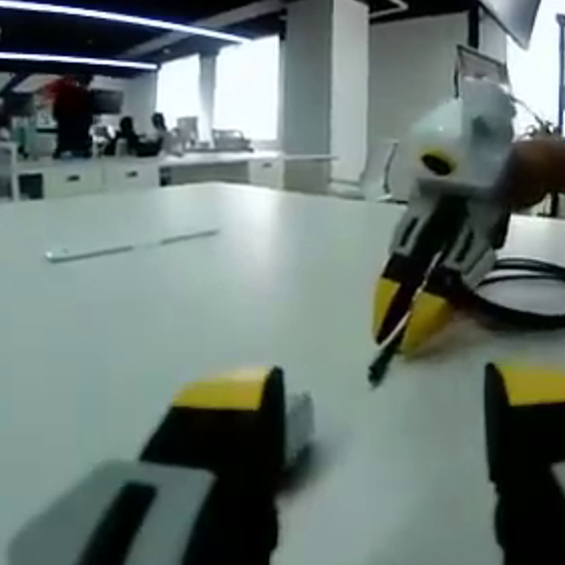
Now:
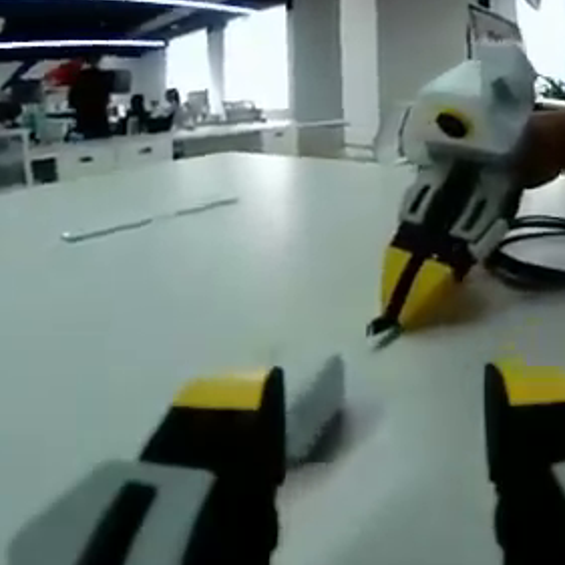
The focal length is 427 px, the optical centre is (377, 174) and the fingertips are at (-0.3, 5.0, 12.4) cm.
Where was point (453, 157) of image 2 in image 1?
[440, 192]
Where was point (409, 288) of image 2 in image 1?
[400, 318]
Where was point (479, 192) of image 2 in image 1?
[468, 224]
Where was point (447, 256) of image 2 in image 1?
[439, 287]
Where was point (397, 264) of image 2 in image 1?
[386, 295]
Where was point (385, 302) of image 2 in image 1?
[374, 332]
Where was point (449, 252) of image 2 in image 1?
[442, 283]
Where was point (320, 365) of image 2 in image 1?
[298, 397]
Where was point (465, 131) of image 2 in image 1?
[449, 168]
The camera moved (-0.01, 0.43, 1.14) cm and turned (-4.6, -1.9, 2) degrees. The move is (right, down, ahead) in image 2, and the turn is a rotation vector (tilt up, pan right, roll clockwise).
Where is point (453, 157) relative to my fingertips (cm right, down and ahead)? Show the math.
In image 1: (440, 192)
Lens distortion: small
Corrected for the turn = (440, 192) rotated by (4.6, 1.9, -2) degrees = (455, 155)
Shift in x = 455 − 453 = 2 px, too small to triangulate
Depth ≈ 31.1 cm
Right of the camera = (x − centre x) × depth ÷ focal length = (453 − 377) × 31.1 ÷ 427 = 5.5 cm
Down from the camera = (y − centre y) × depth ÷ focal length = (157 − 174) × 31.1 ÷ 427 = -1.2 cm
Offset = (right, down, depth) − fingertips = (5.5, -1.2, 31.1) − (-0.3, 5.0, 12.4) = (5.8, -6.2, 18.7) cm
If I closed now, would that point be between the fingertips? no
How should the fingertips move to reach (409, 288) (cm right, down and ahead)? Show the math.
In image 1: (400, 318)
Lens distortion: small
Corrected for the turn = (400, 318) rotated by (4.6, 1.9, -2) degrees = (418, 280)
Shift in x = 418 − 409 = 9 px, too small to triangulate
Depth ≈ 27.8 cm
Right of the camera ≈ 2.1 cm
Down from the camera ≈ 7.6 cm
Offset = (right, down, depth) − fingertips = (2.1, 7.6, 27.8) − (-0.3, 5.0, 12.4) = (2.4, 2.6, 15.4) cm
If I closed now, would that point be between the fingertips? no
